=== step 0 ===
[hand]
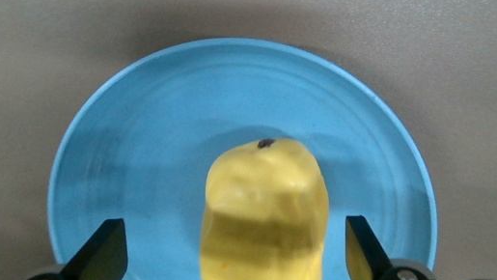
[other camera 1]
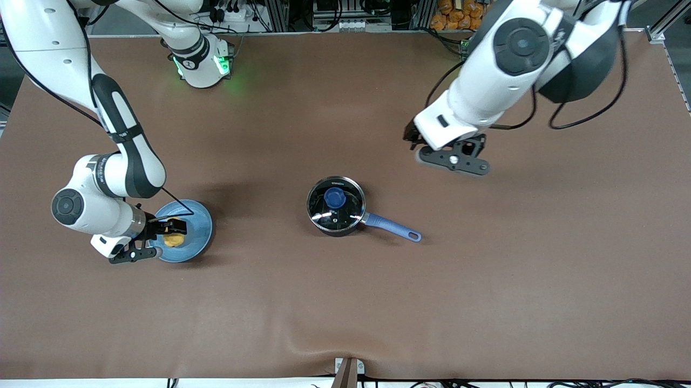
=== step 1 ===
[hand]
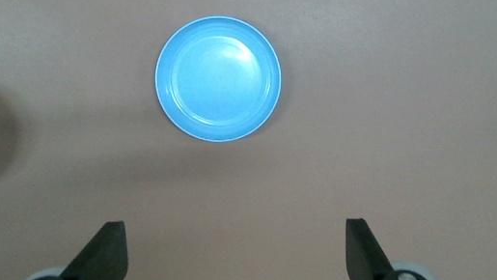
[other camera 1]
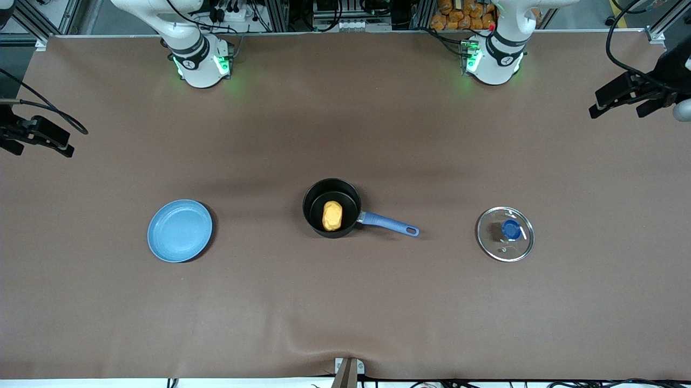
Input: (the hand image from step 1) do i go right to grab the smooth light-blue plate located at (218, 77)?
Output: No
